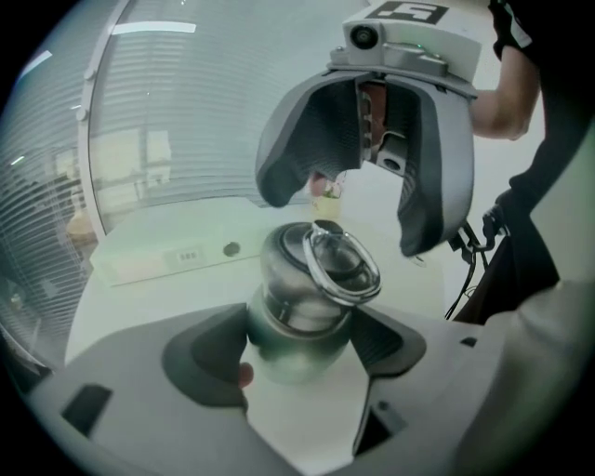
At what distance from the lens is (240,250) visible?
22.9cm

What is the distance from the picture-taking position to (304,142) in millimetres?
67

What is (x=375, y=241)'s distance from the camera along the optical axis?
0.416 metres

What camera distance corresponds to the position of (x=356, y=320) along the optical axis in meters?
0.073

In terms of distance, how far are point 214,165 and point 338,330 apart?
48.4cm

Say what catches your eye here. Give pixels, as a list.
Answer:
- wire ring handle (320, 265)

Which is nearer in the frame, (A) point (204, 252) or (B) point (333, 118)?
(B) point (333, 118)

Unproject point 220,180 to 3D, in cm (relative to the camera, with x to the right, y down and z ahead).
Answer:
(-24.9, -17.9, 39.6)

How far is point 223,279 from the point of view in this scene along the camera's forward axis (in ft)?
0.631

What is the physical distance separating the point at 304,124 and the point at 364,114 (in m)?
0.067

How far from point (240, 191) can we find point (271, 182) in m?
0.460

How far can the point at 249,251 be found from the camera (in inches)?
9.52

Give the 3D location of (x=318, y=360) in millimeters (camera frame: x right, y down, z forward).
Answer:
(10, 67, 61)

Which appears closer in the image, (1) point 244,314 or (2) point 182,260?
(1) point 244,314

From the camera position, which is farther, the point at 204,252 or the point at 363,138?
the point at 204,252

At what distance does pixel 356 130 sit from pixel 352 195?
0.717m

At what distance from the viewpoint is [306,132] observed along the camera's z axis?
6.5 centimetres

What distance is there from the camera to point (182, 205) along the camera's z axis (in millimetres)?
297
